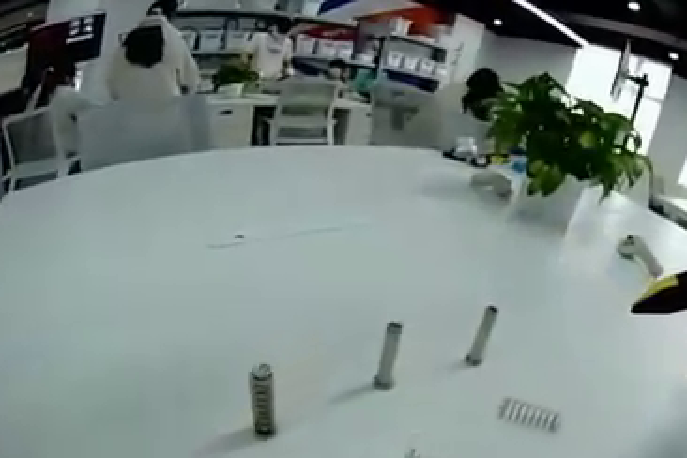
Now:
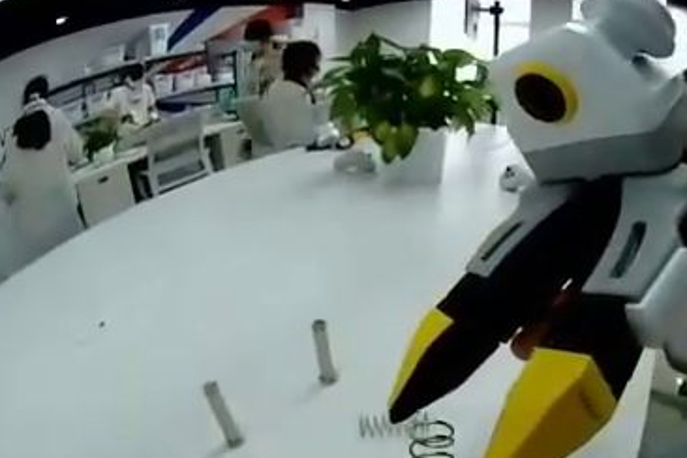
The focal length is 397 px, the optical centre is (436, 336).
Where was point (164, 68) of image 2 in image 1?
[309, 30]
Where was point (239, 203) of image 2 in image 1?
[380, 181]
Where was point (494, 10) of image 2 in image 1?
[640, 81]
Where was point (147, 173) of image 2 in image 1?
[270, 121]
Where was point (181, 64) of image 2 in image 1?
[325, 32]
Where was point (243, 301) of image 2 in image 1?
[391, 268]
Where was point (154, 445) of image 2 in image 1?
[292, 362]
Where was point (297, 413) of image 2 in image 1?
[442, 380]
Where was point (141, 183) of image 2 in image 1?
[261, 128]
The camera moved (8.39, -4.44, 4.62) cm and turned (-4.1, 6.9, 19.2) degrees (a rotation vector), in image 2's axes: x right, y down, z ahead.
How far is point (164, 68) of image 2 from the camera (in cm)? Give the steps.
Same point in image 1: (309, 30)
Lens distortion: too large to triangulate
Estimated depth ≈ 335.0 cm
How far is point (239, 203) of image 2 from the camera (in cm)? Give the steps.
Same point in image 1: (380, 181)
Lens distortion: too large to triangulate
Estimated depth ≈ 74.3 cm
